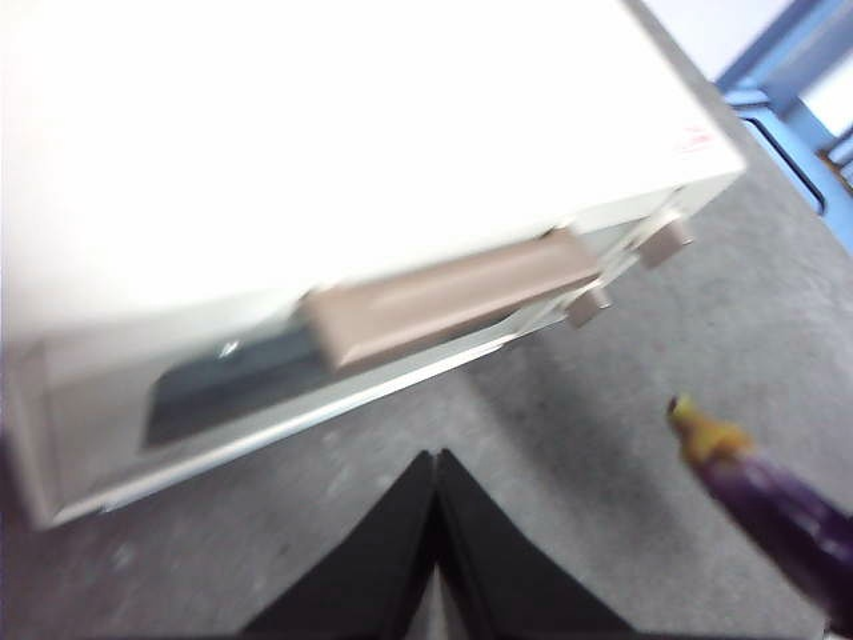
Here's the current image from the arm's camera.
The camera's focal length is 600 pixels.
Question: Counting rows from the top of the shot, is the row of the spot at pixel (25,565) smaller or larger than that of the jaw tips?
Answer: The row number is larger for the spot at pixel (25,565).

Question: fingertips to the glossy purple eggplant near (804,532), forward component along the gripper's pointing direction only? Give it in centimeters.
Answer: 13 centimeters forward.

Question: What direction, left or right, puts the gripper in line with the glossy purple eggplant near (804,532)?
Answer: Right, judging by the image.

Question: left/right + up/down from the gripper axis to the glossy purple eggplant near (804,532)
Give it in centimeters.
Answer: It's 17 centimeters right and 12 centimeters down in the gripper's frame.

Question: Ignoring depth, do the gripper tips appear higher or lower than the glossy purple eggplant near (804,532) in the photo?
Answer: The gripper tips are higher in the photo.

